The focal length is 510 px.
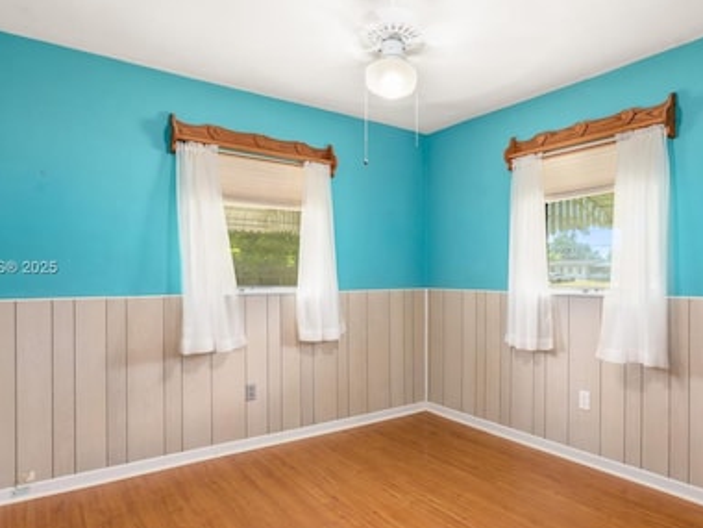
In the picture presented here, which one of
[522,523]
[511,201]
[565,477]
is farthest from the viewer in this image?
[511,201]

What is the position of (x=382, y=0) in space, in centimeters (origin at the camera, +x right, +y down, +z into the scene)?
(16, -129, 249)

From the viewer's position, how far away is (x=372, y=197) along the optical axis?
176 inches

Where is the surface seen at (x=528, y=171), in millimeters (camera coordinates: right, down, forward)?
(1329, -690, 3638)

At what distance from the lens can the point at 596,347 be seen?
10.4ft

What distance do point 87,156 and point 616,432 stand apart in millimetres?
3741

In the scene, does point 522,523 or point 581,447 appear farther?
point 581,447

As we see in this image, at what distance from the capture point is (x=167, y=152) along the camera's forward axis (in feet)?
11.7

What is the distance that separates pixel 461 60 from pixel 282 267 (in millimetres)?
2041

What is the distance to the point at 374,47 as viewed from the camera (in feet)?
9.72

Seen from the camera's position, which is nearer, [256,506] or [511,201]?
[256,506]

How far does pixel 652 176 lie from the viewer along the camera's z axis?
2.80m

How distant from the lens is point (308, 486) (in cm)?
312

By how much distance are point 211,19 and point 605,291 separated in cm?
280

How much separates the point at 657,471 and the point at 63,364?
11.8ft

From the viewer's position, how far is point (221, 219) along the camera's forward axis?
11.8ft

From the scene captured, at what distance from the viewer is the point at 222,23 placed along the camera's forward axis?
9.33ft

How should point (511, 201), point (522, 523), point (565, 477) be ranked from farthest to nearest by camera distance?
1. point (511, 201)
2. point (565, 477)
3. point (522, 523)

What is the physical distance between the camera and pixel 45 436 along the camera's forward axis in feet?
10.4

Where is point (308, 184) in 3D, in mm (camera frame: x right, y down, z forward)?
(-313, -623, 4042)

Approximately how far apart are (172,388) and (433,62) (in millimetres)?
2734

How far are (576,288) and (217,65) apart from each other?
2.85m

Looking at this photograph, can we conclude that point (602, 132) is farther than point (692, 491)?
Yes
